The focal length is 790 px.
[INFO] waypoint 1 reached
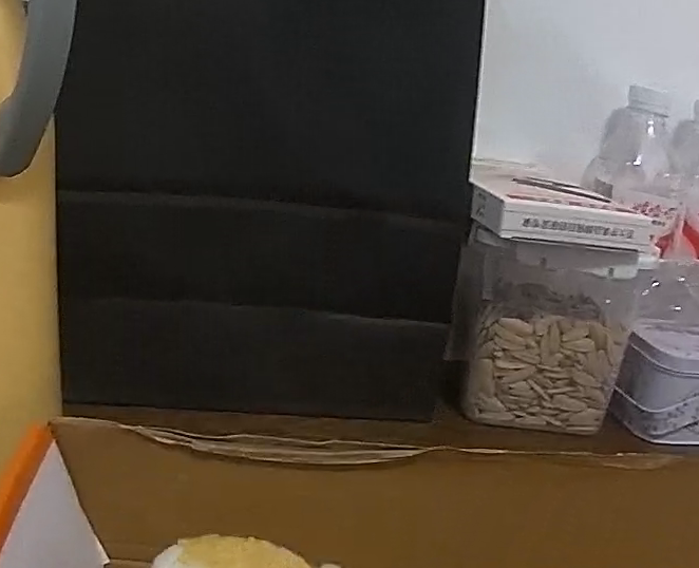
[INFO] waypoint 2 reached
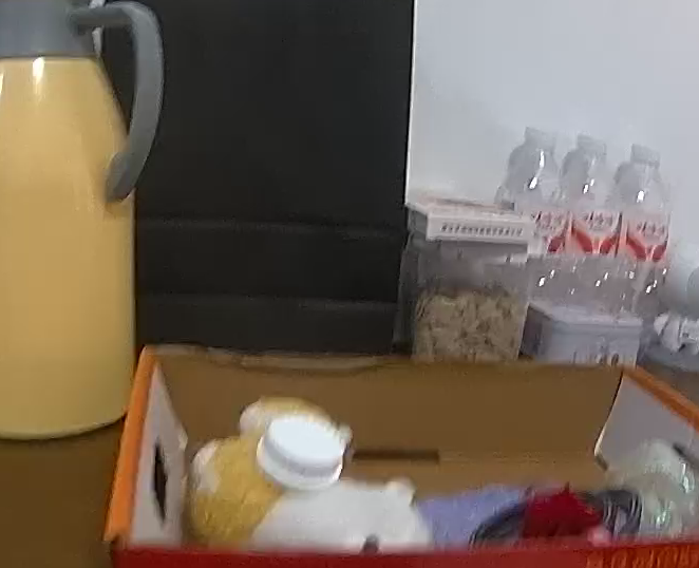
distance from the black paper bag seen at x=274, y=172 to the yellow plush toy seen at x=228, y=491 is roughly 34.7 cm
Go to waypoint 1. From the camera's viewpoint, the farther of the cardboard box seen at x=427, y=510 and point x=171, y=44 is point x=171, y=44.
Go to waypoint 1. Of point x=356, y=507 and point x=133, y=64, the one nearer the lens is point x=356, y=507.
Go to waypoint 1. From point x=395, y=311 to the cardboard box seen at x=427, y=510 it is 17.9 cm.
